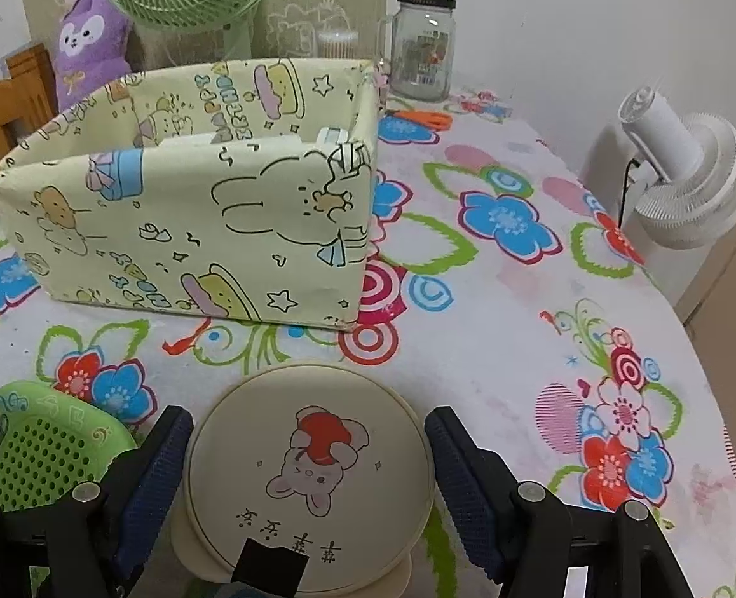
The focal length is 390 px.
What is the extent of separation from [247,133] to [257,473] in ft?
0.773

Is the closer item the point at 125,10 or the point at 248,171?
the point at 248,171

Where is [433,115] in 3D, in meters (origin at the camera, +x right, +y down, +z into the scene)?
(0.080, -0.210, 0.412)

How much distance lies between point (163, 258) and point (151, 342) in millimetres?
52

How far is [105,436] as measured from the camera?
10.1cm

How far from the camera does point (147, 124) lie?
0.803 feet

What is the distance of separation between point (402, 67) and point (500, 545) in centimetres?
48.8

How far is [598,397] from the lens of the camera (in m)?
0.177

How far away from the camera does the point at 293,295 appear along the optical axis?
0.168 meters

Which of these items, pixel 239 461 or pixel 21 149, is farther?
pixel 21 149

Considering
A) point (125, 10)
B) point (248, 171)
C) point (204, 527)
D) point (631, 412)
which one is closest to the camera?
point (204, 527)

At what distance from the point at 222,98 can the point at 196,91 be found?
0.020 meters

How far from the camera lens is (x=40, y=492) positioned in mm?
84

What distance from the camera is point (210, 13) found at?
0.980 feet

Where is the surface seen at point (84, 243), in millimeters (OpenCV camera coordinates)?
(-131, -28, 147)

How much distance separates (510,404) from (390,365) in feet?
0.201

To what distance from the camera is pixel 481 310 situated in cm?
21.1

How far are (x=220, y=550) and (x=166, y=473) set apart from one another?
0.026m

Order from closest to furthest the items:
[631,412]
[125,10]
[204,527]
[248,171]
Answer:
[204,527], [248,171], [631,412], [125,10]

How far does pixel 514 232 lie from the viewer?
0.264 m

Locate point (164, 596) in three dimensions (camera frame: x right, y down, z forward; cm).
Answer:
(-7.1, 11.2, 10.0)

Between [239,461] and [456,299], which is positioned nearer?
[239,461]

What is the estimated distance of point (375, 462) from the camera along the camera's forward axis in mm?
105
